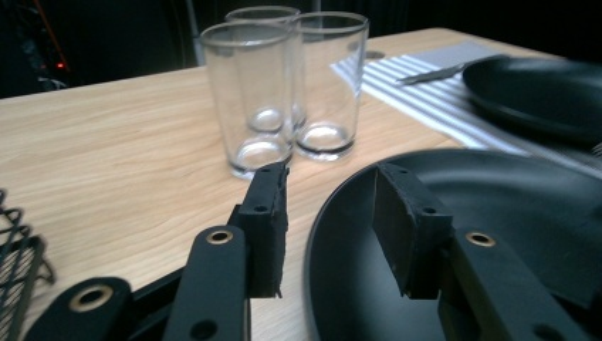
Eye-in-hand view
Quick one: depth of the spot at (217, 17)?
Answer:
approx. 182.5 centimeters
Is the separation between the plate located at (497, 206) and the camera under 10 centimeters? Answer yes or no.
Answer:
no
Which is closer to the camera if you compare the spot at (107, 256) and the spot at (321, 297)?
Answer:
the spot at (321, 297)
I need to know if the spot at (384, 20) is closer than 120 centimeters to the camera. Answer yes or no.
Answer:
no
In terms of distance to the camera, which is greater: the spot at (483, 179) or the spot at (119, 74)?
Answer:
the spot at (119, 74)
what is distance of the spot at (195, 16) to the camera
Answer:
approx. 159.8 centimeters
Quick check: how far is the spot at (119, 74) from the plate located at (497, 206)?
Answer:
approx. 186.5 centimeters
